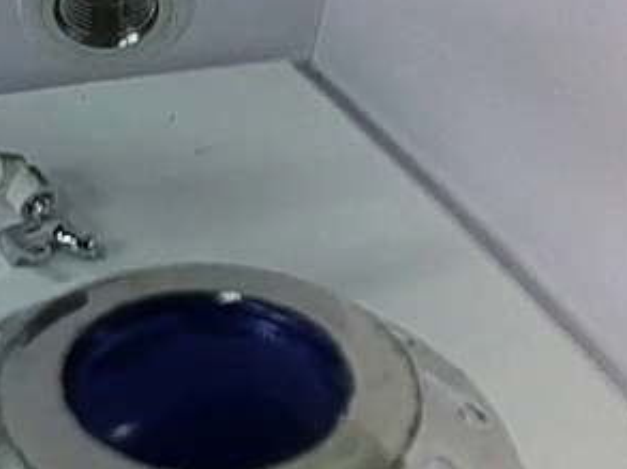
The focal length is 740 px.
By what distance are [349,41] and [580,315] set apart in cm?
44.2

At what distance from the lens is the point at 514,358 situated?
59.2cm

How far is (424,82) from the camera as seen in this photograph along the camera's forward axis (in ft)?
2.615

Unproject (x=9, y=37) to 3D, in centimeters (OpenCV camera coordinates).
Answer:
(-31.4, -20.5, 70.3)

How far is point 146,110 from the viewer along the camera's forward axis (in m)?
0.755

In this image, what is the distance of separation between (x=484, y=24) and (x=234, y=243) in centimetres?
33.1

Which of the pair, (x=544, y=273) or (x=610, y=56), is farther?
(x=544, y=273)

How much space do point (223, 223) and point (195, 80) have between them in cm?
25.4

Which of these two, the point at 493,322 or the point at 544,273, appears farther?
the point at 544,273

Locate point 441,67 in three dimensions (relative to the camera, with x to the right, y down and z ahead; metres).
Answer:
(0.140, -0.175, 0.771)

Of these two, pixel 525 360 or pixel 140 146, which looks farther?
pixel 140 146

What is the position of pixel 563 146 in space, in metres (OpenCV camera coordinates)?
(0.233, -0.076, 0.656)

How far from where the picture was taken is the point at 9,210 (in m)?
0.586

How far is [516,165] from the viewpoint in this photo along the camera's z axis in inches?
27.93

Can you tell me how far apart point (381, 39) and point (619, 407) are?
0.492 m

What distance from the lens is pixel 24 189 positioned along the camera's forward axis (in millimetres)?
565

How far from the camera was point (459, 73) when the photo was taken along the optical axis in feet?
2.468

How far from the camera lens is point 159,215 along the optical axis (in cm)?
62.8

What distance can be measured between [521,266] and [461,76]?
205 millimetres

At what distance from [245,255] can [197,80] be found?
29.4 cm

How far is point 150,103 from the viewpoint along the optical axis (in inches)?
30.15
